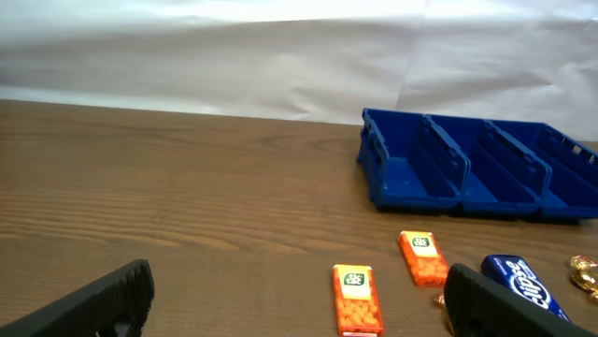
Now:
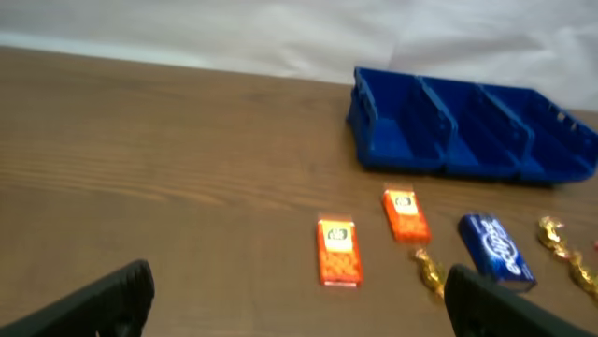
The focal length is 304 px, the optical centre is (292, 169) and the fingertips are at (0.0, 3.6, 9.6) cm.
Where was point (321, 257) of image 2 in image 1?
[338, 304]
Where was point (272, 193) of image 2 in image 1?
[285, 236]
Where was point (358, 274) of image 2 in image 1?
[378, 323]
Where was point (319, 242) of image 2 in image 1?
[335, 289]
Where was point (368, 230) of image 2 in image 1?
[386, 274]
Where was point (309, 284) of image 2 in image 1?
[327, 334]
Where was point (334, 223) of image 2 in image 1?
[351, 267]
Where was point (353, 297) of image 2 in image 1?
out of view
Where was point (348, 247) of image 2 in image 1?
[366, 293]
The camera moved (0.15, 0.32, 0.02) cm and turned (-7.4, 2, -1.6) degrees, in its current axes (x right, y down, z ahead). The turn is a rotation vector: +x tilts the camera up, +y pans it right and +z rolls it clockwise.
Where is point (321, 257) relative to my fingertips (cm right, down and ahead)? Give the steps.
Same point in image 1: (338, 304)
Lens distortion: small
Corrected for the turn = (338, 304) rotated by (7.4, -2, 1.6) degrees = (322, 260)
Shift in y = 260 - 257 = 3 px, too small to triangulate
Estimated depth ≈ 27.9 cm
Right of the camera = (x - centre x) * depth / focal length = (321 - 292) * 27.9 / 304 = 2.7 cm
Down from the camera = (y - centre y) * depth / focal length = (257 - 169) * 27.9 / 304 = 8.1 cm
From the fingertips = (right, down, depth) - fingertips = (2.7, 8.1, 27.9) - (0.0, 3.6, 9.6) = (2.7, 4.5, 18.3) cm
Between the fingers? no
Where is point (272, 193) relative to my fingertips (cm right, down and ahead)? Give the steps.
Same point in image 1: (285, 236)
Lens distortion: small
Corrected for the turn = (285, 236) rotated by (7.4, -2, 1.6) degrees = (273, 195)
Shift in y = 195 - 193 = 2 px, too small to triangulate
Estimated depth ≈ 35.1 cm
Right of the camera = (x - centre x) * depth / focal length = (272 - 292) * 35.1 / 304 = -2.3 cm
Down from the camera = (y - centre y) * depth / focal length = (193 - 169) * 35.1 / 304 = 2.8 cm
From the fingertips = (right, down, depth) - fingertips = (-2.3, 2.8, 35.1) - (0.0, 3.6, 9.6) = (-2.3, -0.8, 25.5) cm
Between the fingers? no
